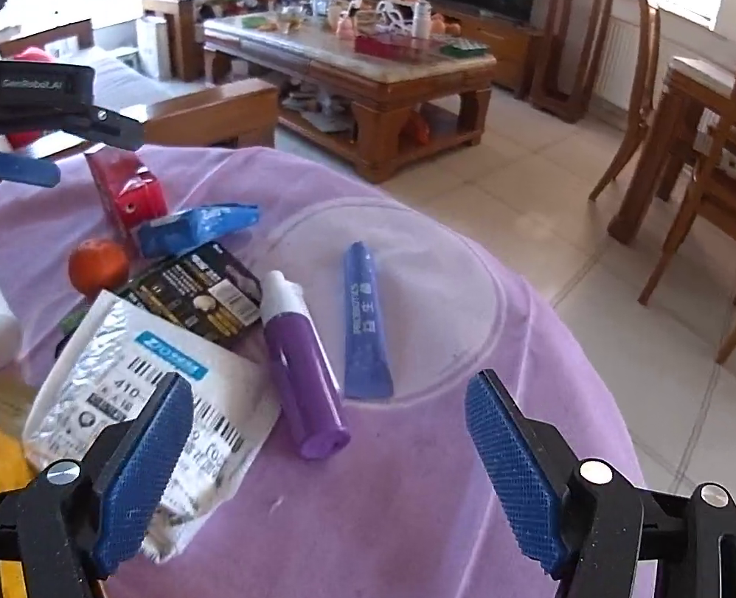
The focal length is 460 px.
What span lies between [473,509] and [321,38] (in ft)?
6.581

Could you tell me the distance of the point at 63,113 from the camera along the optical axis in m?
0.160

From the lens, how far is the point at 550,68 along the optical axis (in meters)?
2.642

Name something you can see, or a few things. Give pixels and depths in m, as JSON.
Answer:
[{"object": "purple bottle", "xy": [303, 365], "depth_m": 0.198}]

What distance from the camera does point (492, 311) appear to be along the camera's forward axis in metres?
0.249

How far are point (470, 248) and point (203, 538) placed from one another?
0.225 meters

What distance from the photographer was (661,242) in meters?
1.712

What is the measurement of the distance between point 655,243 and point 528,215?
63.0 cm

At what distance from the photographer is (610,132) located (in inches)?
101.92

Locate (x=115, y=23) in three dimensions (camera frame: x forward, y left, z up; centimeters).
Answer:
(247.7, 178.7, 198.5)

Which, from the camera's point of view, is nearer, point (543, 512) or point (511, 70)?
point (543, 512)

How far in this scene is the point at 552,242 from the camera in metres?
1.606

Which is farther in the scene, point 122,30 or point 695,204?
point 122,30

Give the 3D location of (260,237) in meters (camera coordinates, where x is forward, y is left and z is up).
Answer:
(0.284, 0.068, 0.039)

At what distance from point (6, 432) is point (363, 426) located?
0.551ft

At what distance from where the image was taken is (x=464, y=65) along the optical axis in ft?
5.529

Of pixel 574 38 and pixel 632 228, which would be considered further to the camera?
pixel 574 38

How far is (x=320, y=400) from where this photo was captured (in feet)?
0.614
